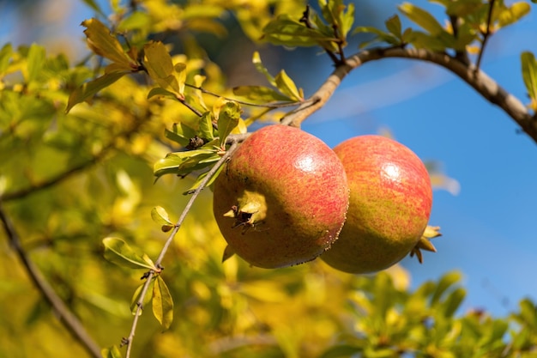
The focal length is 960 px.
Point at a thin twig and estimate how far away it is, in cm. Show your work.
Location: (244, 102)
Opposite edges: (184, 85), (298, 105)
Apparent size = sqrt((298 - 184)**2 + (105 - 85)**2) = 116 px
Physical size ~ 7.4 cm
Depth = focal length * physical size / apparent size = 960 * 7.4 / 116 = 61.2 cm
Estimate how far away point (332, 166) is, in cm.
55.0
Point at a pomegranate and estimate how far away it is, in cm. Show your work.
Location: (281, 197)
Opposite edges: (254, 264), (305, 132)
Apparent size = sqrt((305 - 254)**2 + (264 - 132)**2) = 142 px
Physical size ~ 8.0 cm
Depth = focal length * physical size / apparent size = 960 * 8.0 / 142 = 54.1 cm
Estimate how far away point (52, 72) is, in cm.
77.1
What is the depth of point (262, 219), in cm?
53.8
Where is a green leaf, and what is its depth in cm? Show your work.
Location: (295, 34)
Opposite edges: (264, 27), (335, 40)
Apparent size = sqrt((335 - 264)**2 + (40 - 27)**2) = 72 px
Physical size ~ 4.9 cm
Depth = focal length * physical size / apparent size = 960 * 4.9 / 72 = 65.3 cm
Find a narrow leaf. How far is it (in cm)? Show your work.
Location: (92, 88)
Opposite edges: (65, 109), (126, 72)
Apparent size = sqrt((126 - 65)**2 + (109 - 72)**2) = 71 px
Physical size ~ 4.5 cm
Depth = focal length * physical size / apparent size = 960 * 4.5 / 71 = 60.8 cm
